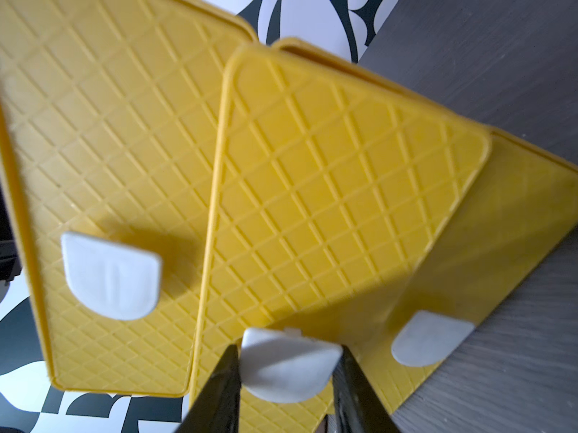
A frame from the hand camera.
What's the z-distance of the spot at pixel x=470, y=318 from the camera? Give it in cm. 11.9
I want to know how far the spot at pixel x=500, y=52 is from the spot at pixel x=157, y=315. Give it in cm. 25.7
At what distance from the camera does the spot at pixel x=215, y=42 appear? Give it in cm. 6.5
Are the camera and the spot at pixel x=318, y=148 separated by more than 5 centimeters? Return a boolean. True
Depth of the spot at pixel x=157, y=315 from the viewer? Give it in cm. 11.3
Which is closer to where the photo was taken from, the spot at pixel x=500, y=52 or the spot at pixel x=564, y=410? spot at pixel x=564, y=410
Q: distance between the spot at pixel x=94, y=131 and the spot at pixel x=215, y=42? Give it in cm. 4.5
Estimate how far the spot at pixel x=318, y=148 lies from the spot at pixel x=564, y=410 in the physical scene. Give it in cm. 14.5
